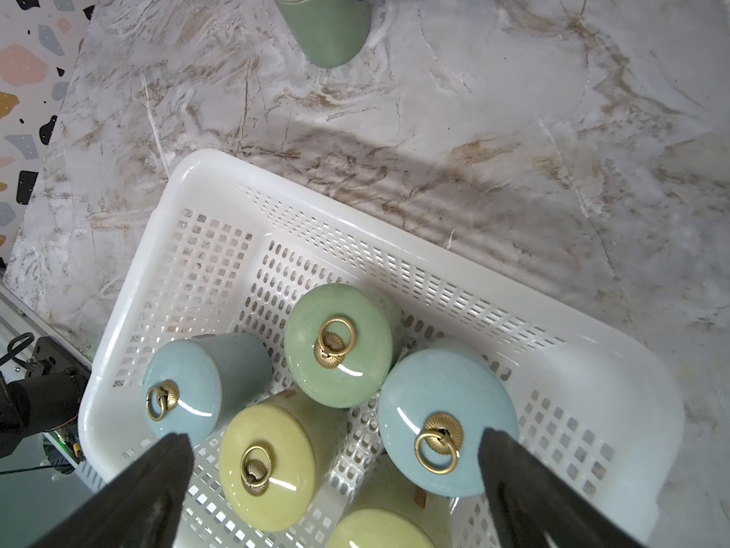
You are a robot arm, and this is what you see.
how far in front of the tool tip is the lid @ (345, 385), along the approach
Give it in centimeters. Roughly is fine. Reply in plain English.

The lid @ (345, 385) is 9 cm ahead.

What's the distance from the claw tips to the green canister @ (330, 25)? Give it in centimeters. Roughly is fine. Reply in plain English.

It's 32 cm.

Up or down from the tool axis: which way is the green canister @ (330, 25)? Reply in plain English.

You'd move up.

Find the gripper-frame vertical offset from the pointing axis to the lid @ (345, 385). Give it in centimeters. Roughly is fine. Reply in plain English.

It's 7 cm down in the gripper's frame.

